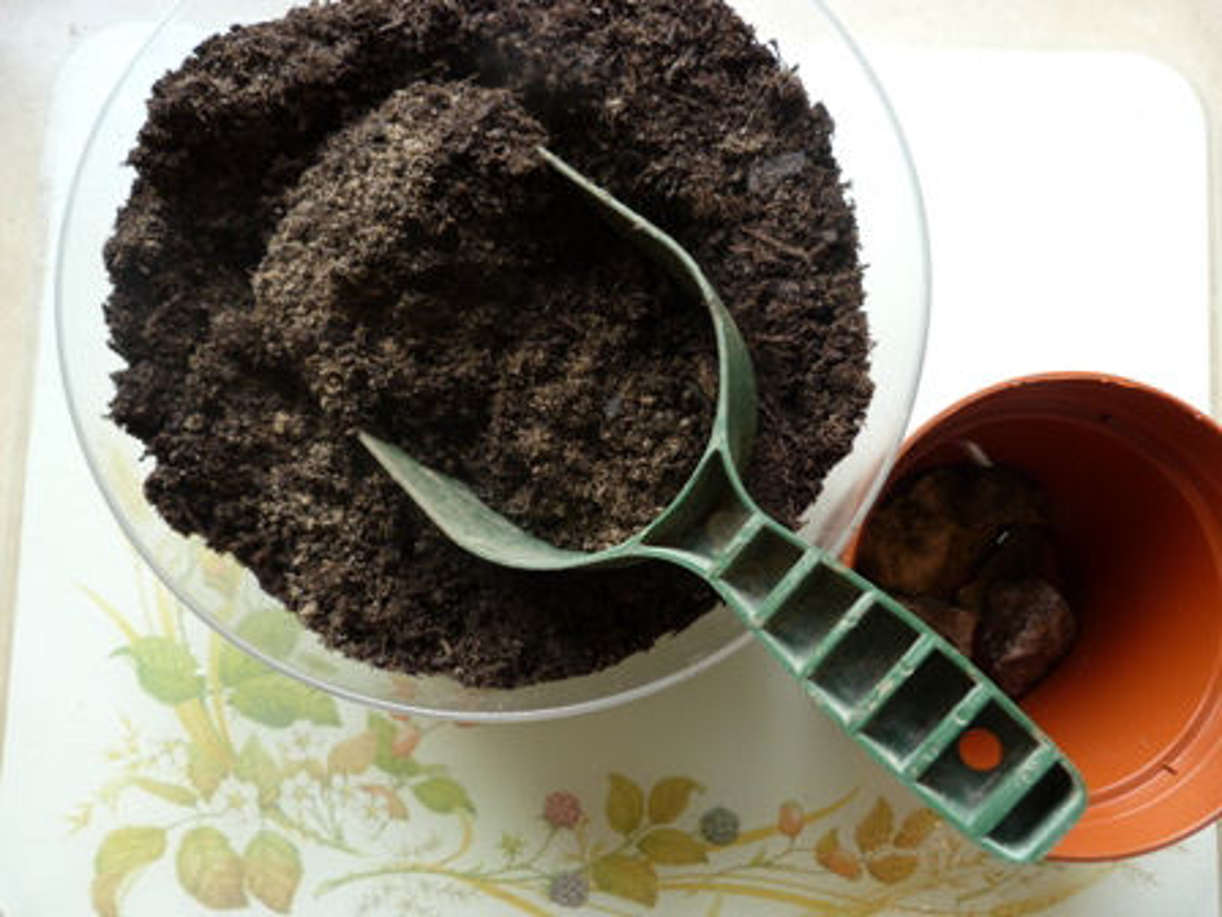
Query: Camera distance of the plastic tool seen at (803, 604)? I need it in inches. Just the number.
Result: 16.8
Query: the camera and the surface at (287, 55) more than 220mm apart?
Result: Yes.
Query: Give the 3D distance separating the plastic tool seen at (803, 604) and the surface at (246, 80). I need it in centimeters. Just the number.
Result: 20.5
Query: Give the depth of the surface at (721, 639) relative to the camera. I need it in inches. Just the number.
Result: 19.4
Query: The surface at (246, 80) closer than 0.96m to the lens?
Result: Yes.
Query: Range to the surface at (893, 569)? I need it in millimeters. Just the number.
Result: 535
